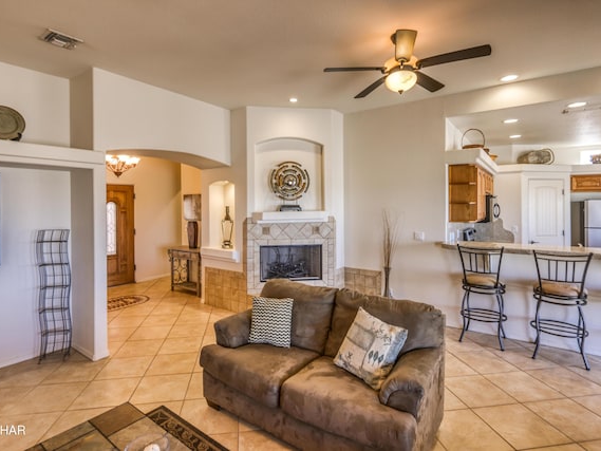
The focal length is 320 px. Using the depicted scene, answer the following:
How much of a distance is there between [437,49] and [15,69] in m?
4.29

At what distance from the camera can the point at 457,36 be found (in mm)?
2894

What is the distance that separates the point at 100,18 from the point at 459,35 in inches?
119

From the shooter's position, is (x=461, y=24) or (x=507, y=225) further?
(x=507, y=225)

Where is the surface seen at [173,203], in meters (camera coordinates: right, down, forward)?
(-3.08, -0.53, 7.65)

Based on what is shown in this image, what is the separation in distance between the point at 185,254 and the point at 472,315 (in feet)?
15.9

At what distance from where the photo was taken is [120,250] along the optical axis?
6.70 metres

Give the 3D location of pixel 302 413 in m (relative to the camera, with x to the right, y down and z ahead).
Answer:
(0.01, 1.17, 2.00)

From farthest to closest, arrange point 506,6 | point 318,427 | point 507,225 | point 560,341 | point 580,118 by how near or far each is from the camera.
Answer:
1. point 507,225
2. point 580,118
3. point 560,341
4. point 506,6
5. point 318,427

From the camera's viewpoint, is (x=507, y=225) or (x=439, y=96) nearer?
(x=439, y=96)

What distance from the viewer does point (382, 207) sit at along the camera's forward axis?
195 inches

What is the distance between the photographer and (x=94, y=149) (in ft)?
10.9

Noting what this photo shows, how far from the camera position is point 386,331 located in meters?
2.23

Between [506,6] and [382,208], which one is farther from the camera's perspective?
[382,208]

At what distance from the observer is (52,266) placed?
137 inches

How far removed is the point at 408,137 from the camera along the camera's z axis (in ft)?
15.4

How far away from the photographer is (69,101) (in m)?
3.62

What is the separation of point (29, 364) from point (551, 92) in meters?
6.46

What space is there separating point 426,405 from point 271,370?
3.29 feet

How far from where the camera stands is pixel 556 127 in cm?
506

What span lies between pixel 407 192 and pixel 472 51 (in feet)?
8.02

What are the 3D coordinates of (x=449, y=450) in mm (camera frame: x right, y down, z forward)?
(983, 1493, 2169)

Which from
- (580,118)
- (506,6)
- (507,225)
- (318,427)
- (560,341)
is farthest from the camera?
(507,225)
